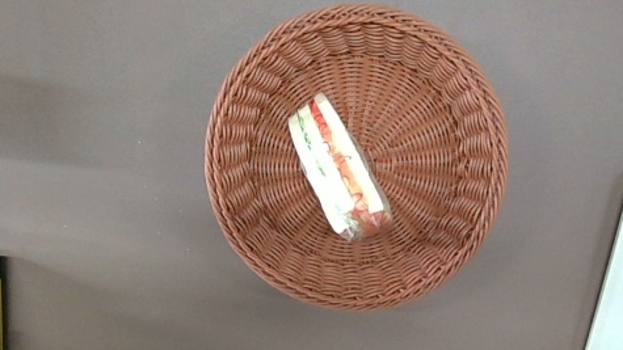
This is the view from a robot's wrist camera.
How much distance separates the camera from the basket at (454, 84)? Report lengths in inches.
19.3 inches
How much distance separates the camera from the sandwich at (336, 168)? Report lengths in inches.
17.8 inches
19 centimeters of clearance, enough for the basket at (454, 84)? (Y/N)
N
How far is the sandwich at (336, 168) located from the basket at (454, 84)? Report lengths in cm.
14.7 centimeters
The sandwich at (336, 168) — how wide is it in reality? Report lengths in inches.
2.1 inches
